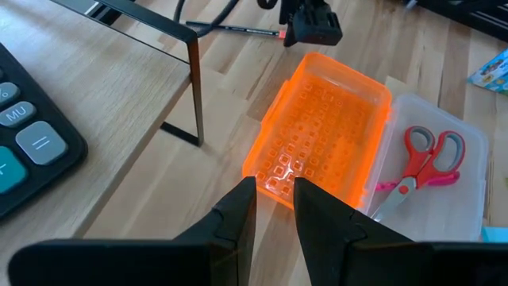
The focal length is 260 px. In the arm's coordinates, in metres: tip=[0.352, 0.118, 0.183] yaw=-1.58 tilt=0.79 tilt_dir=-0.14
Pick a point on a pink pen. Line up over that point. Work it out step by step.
Pink pen: pixel (387, 185)
Spot straight below the gripper: (243, 236)
Offset right in the image: about 0.180 m
Offset up in the image: about 0.061 m
Image right, in the arm's axes = (cos(yaw), sin(yaw)) = (cos(-1.58), sin(-1.58)) = (-0.009, -1.000)
Image up, in the arm's axes = (-sin(yaw), cos(yaw)) = (1.000, -0.009)
Move = offset right * image right + offset up * image up = 0.180 * (-0.009, -1.000) + 0.061 * (1.000, -0.009) = (0.059, -0.181) m
Target = tip + move = (0.352, 0.118) + (0.059, -0.181) = (0.411, -0.063) m
Distance to move = sqrt(0.059^2 + (-0.181)^2) = 0.190 m
Lined up before moving (within 0.02 m)? 0.190 >= 0.02, so no
